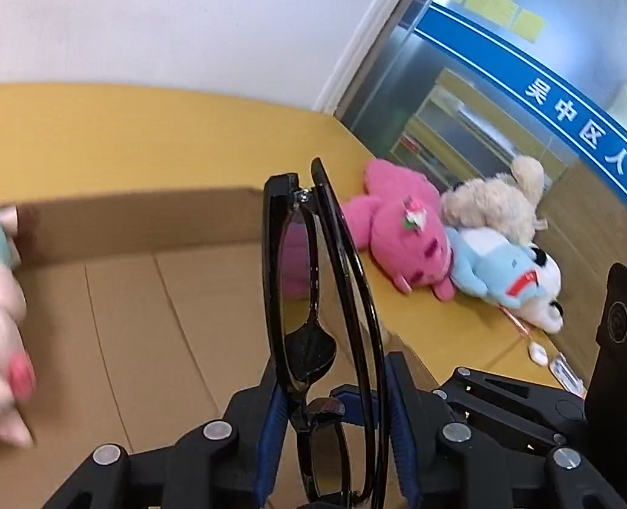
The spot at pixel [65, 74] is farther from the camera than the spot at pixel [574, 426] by 43.1 cm.
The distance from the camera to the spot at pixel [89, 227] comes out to 32.2 cm.
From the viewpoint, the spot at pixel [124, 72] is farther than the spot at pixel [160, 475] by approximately 57.3 cm.
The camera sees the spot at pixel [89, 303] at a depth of 31.0 cm.
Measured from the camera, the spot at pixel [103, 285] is 33.3 cm away.
